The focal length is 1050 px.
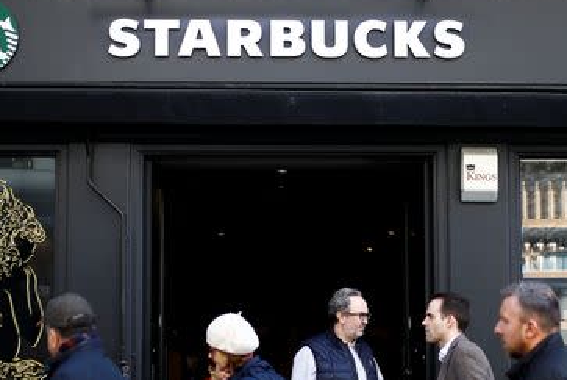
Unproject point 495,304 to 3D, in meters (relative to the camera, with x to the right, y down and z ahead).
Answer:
(1.41, 0.76, 6.92)

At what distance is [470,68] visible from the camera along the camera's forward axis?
7.11 metres

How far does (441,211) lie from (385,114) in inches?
30.2

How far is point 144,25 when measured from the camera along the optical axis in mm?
7122

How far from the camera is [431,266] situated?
712 centimetres

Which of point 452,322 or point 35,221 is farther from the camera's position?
point 35,221

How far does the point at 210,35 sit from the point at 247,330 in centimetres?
265

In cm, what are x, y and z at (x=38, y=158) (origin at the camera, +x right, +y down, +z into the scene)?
(-168, -21, 727)

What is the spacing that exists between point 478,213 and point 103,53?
274 centimetres

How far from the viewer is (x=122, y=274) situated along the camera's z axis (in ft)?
23.0

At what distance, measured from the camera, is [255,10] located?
7.15 m

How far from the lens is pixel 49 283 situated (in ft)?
23.5

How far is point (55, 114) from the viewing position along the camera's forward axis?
6970mm

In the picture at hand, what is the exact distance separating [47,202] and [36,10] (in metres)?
1.29

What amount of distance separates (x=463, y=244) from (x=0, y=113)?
3182 millimetres

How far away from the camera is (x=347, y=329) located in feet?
22.5

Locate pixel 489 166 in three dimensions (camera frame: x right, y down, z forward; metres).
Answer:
(1.40, -0.16, 7.12)

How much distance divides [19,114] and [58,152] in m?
0.39

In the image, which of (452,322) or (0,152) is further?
(0,152)

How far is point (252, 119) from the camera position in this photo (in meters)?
6.97
